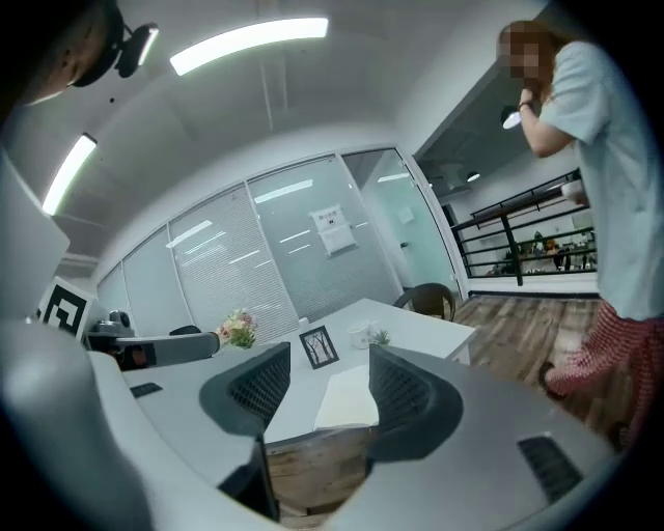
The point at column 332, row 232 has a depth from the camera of 60.6in.
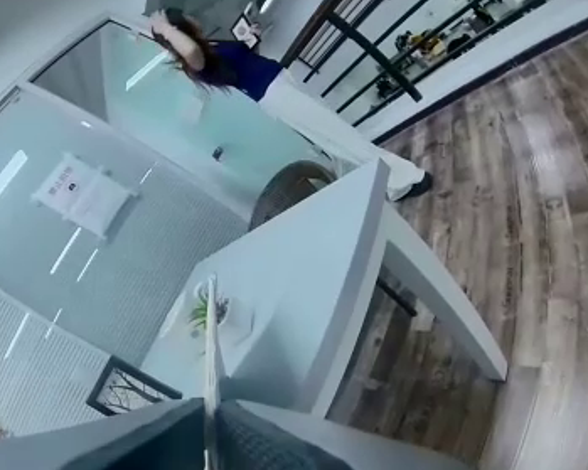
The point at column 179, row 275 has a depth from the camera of 49.4in.
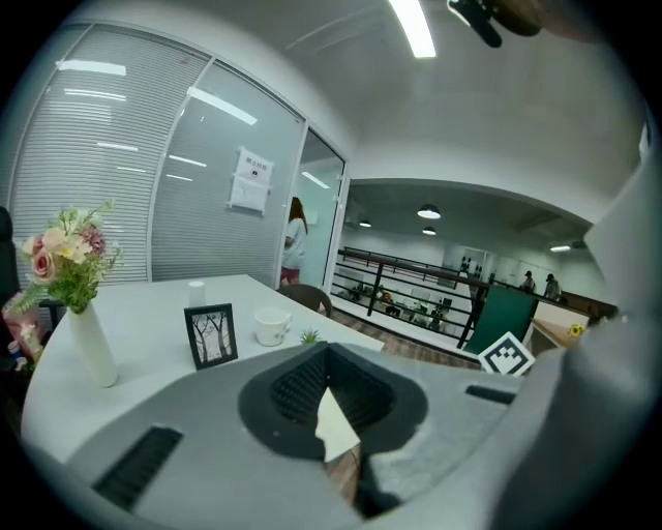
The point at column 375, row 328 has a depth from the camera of 79.8in.
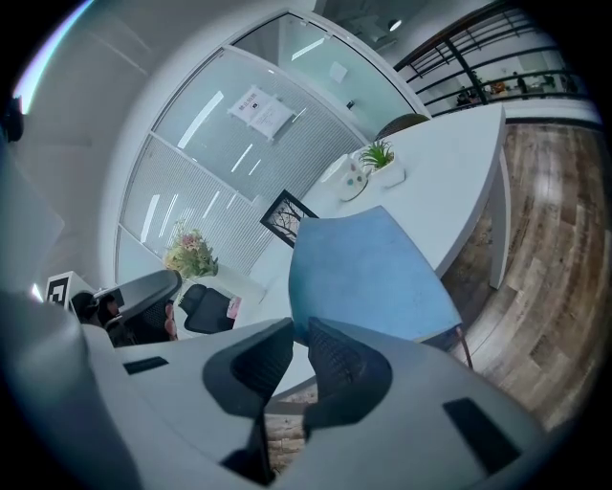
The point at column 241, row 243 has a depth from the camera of 49.0in.
